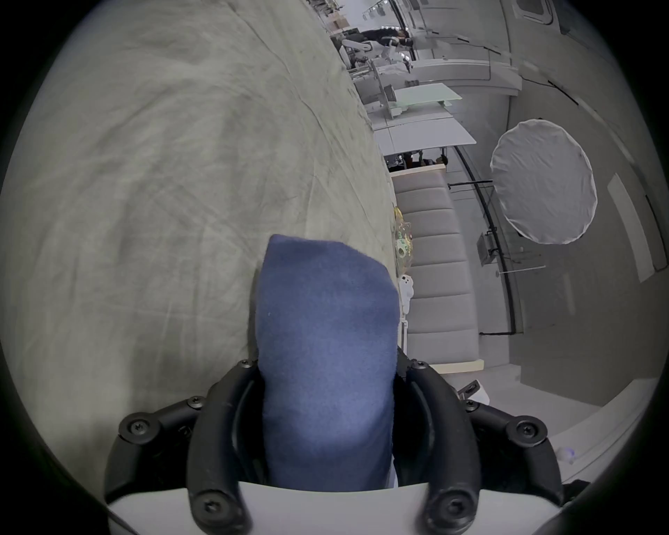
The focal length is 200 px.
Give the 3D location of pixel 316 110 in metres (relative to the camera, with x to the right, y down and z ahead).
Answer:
(-0.021, -0.180, 0.179)

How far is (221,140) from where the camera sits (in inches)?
2.79

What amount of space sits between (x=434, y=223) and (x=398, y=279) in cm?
46.0

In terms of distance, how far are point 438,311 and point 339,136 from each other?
0.843 metres

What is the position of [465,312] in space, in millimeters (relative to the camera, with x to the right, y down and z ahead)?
(601, 204, 775)

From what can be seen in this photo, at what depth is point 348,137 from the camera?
0.299 m

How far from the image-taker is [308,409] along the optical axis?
2.54 inches

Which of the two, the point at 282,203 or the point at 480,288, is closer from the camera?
the point at 282,203

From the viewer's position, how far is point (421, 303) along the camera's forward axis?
0.872 m

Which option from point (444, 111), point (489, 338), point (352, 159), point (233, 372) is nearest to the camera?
point (233, 372)

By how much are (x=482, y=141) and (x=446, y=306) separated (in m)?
8.727

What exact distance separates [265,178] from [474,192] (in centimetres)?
898.3

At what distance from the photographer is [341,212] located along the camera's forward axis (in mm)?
219

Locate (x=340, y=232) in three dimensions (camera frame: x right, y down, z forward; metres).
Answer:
(0.006, -0.038, 0.210)

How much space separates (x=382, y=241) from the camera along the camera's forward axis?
0.480 metres

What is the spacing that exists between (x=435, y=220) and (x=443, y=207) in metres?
0.101

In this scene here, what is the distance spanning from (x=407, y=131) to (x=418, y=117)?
569 millimetres

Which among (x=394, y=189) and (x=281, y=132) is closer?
(x=281, y=132)

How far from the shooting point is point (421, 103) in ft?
8.439

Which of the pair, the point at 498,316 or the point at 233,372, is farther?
the point at 498,316

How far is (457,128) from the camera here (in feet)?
7.190

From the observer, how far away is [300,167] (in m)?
0.141

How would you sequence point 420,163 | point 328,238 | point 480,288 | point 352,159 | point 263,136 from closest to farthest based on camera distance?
point 263,136 → point 328,238 → point 352,159 → point 420,163 → point 480,288
